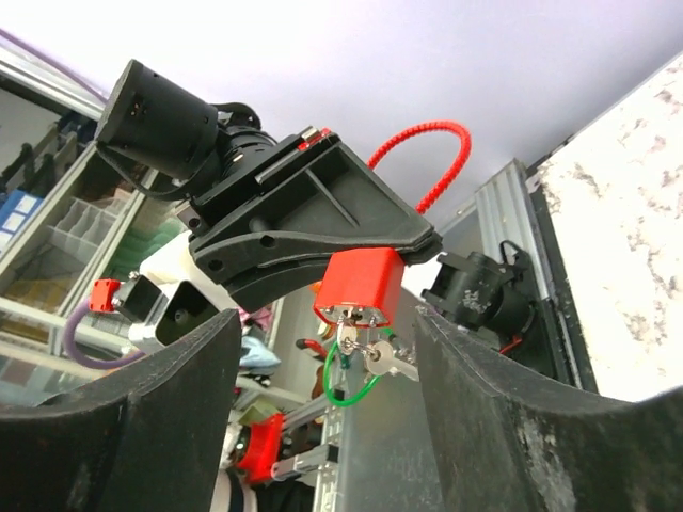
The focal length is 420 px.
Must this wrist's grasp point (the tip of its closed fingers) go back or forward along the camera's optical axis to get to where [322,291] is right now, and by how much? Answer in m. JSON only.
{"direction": "forward", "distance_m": 0.032}

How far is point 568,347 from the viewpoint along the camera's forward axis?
19.27 inches

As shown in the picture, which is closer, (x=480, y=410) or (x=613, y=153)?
(x=480, y=410)

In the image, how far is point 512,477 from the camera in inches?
2.44

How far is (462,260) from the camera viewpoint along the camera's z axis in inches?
19.21

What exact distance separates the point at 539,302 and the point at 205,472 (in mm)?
525

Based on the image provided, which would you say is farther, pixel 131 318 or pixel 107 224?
pixel 107 224

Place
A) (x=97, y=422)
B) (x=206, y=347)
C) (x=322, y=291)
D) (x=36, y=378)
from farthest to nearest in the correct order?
(x=36, y=378) > (x=322, y=291) > (x=206, y=347) > (x=97, y=422)

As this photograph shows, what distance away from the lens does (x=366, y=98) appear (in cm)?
65.6

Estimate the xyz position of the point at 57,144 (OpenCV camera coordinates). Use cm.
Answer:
(-131.4, -52.0, 189.4)

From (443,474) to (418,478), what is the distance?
57.7cm

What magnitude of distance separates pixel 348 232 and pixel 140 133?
0.15 metres

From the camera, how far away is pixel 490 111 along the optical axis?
65.0 cm

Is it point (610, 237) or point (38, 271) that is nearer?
point (610, 237)

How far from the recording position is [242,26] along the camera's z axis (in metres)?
0.59

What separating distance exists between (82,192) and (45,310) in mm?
554

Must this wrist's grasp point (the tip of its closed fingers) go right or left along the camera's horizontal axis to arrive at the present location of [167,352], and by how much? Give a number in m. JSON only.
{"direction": "left", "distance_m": 0.037}

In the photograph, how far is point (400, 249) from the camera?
0.18 m

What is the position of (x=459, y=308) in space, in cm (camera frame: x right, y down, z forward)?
(12.9, 5.7, 47.1)

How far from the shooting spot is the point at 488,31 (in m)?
0.56

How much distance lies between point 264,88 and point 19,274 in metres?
1.62

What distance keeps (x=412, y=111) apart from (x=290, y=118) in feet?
0.66

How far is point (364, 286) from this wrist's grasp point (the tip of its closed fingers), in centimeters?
2.8

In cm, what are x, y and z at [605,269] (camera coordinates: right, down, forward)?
(30.4, 1.3, 48.4)

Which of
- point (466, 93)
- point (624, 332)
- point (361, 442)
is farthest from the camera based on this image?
point (361, 442)

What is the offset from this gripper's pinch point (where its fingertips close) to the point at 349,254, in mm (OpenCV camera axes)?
(8, -21, 39)

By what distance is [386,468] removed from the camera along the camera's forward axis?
2.226 feet
